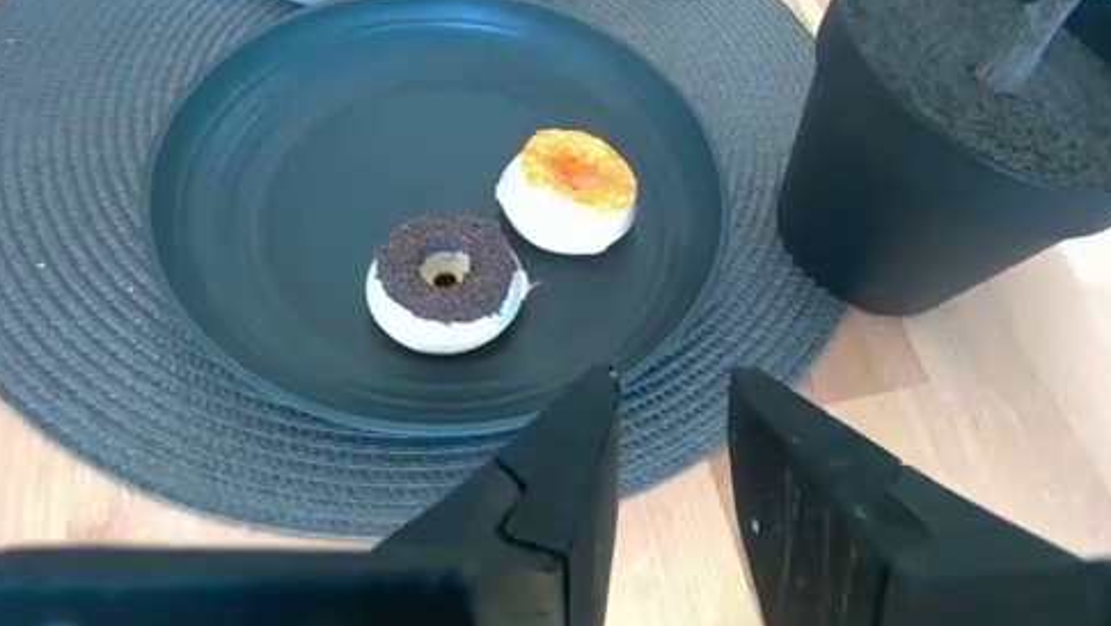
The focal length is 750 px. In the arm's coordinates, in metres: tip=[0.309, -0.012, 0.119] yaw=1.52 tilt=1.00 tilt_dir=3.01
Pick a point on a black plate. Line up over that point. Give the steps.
Black plate: at (351, 129)
Where the gripper would land: (585, 623)
Gap right in the picture ≈ -0.098 m
Gap up in the picture ≈ 0.170 m
Picture right, in the arm's axes = (cos(yaw), sin(yaw)) = (cos(1.52), sin(1.52)) = (0.051, 0.999)
Picture up, in the arm's axes = (-sin(yaw), cos(yaw)) = (-0.999, 0.051)
Move = gap right × picture right + gap up × picture up = -0.098 × (0.051, 0.999) + 0.170 × (-0.999, 0.051) = (-0.175, -0.089) m
New position = tip + move = (0.309, -0.012) + (-0.175, -0.089) = (0.134, -0.101) m
Length of the move = √((-0.175)² + (-0.089)²) = 0.196 m
Lined up before moving (within 0.02 m)? 0.196 ≥ 0.02, so no
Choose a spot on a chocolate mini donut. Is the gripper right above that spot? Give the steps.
Chocolate mini donut: at (450, 280)
Where the gripper would land: (585, 623)
Gap right in the picture ≈ -0.050 m
Gap up in the picture ≈ 0.099 m
Picture right, in the arm's axes = (cos(yaw), sin(yaw)) = (cos(1.52), sin(1.52)) = (0.051, 0.999)
Picture up, in the arm's axes = (-sin(yaw), cos(yaw)) = (-0.999, 0.051)
Move = gap right × picture right + gap up × picture up = -0.050 × (0.051, 0.999) + 0.099 × (-0.999, 0.051) = (-0.101, -0.045) m
New position = tip + move = (0.309, -0.012) + (-0.101, -0.045) = (0.208, -0.057) m
Length of the move = √((-0.101)² + (-0.045)²) = 0.111 m
Lined up (within 0.02 m)? 0.111 ≥ 0.02, so no
